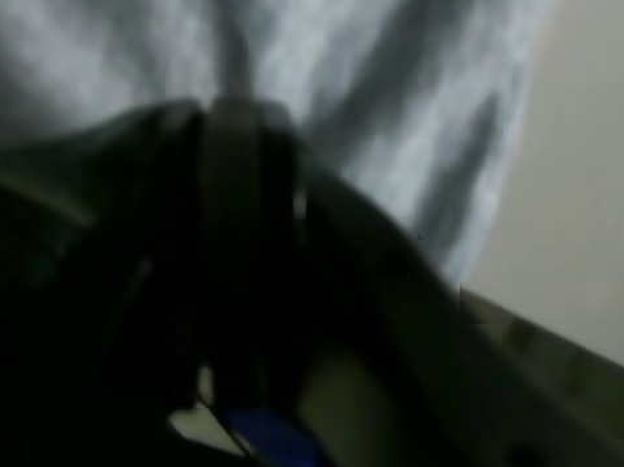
Let me know the depth of the spot at (x=510, y=202).

I'd estimate 22.6 centimeters.

Range to the spot at (x=419, y=324)?

It's about 7.4 centimeters away.

How much extra depth does the spot at (x=527, y=295) have over the spot at (x=470, y=413)?

That's about 20.3 centimeters.

Estimate the true distance between the spot at (x=498, y=257) and the spot at (x=419, y=324).

Approximately 16.6 centimeters.

Camera-to-spot at (x=495, y=409) range?

It's roughly 6.4 centimeters from the lens.

Now find how far the spot at (x=510, y=202) is from the spot at (x=470, y=413).

They're about 17.0 centimeters apart.

Answer this for the image: the spot at (x=498, y=257) closer to the camera than the spot at (x=544, y=407)? Reply YES or NO.

NO

